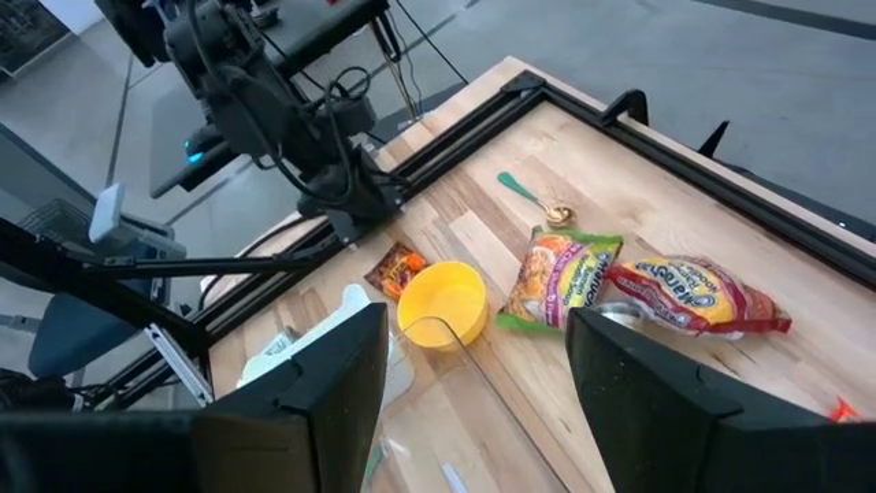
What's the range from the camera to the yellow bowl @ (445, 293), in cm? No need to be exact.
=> About 59 cm
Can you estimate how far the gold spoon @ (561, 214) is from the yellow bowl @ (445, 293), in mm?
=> About 191 mm
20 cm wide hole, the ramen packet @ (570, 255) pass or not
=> Yep
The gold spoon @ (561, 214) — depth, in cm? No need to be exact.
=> About 60 cm
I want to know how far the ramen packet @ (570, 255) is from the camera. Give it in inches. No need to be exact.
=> About 21 in
